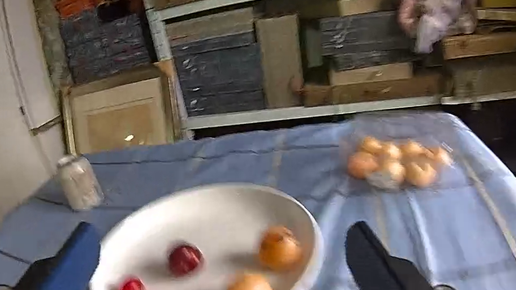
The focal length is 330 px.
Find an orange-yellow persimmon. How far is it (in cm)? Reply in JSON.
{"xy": [280, 247], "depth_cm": 32.0}
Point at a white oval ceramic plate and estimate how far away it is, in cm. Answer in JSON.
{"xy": [227, 207], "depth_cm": 43.9}
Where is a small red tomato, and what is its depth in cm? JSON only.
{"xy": [133, 289], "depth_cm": 31.3}
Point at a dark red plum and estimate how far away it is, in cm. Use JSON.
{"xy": [187, 258], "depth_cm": 33.0}
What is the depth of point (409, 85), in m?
1.198
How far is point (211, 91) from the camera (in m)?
1.492
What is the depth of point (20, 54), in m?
1.400
